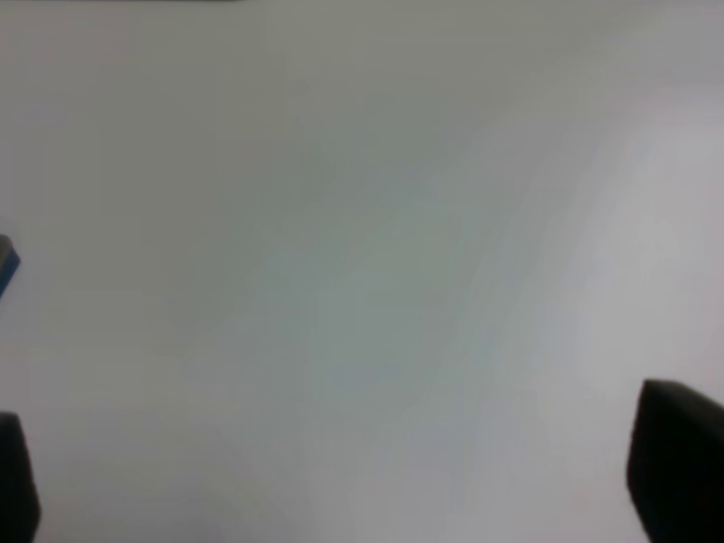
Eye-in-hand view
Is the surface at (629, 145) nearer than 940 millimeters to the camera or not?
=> Yep.
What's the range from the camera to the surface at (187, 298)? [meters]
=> 0.430
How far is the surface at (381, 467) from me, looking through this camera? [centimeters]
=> 36.2
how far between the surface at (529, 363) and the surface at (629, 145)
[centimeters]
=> 18.1
